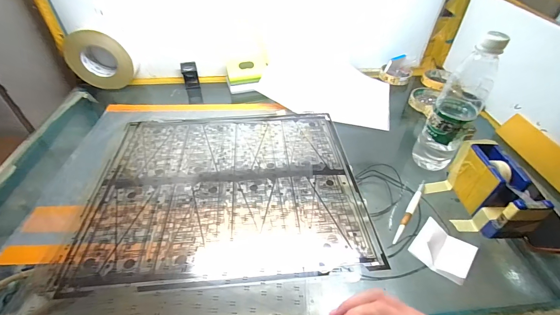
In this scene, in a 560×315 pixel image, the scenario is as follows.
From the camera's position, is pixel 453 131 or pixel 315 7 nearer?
pixel 453 131

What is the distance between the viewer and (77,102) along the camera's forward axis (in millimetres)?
683

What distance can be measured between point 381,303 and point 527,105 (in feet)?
1.834

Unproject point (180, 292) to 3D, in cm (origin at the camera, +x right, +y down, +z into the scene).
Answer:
(-11.9, 16.3, 32.7)

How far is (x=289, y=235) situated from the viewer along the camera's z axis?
388mm

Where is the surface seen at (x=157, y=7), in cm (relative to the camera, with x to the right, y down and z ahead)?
(-32.7, -40.0, 72.4)

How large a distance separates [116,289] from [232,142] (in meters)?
0.303

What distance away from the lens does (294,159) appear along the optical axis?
19.98 inches

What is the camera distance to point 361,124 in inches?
24.29

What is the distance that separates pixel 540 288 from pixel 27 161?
3.298 feet

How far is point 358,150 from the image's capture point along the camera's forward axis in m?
0.808

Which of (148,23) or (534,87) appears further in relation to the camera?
(148,23)

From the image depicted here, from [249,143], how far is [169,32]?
41.8 centimetres

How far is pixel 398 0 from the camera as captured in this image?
75.6 centimetres

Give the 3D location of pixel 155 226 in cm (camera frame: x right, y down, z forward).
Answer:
(-18.1, 10.0, 39.6)

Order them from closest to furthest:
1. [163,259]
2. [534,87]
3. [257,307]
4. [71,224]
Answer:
[257,307] → [163,259] → [71,224] → [534,87]

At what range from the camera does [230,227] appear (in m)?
0.397

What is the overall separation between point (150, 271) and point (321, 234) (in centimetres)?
23.2

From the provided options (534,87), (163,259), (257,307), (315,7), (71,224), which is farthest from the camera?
(315,7)

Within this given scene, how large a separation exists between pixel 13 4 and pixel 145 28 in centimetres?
36.0

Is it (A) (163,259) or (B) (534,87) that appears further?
(B) (534,87)

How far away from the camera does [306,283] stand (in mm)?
339

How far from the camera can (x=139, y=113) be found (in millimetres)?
615
